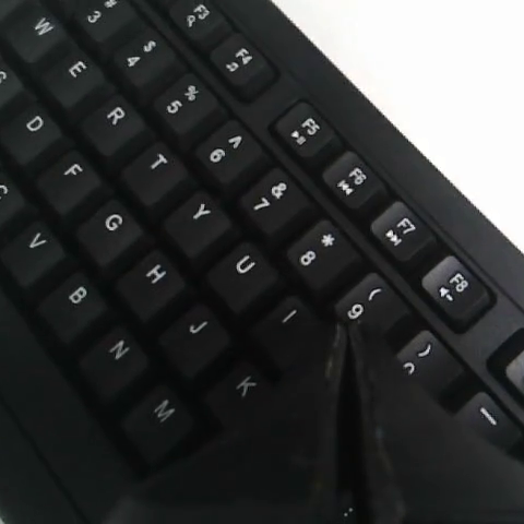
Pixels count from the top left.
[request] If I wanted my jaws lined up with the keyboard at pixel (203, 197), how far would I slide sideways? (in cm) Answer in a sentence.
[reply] The side offset from the fingertips to the keyboard at pixel (203, 197) works out to 4 centimetres to the left.
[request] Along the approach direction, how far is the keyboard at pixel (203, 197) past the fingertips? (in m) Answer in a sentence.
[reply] The forward offset of the keyboard at pixel (203, 197) from the gripper's fingertips along the tool axis is 0.04 metres.
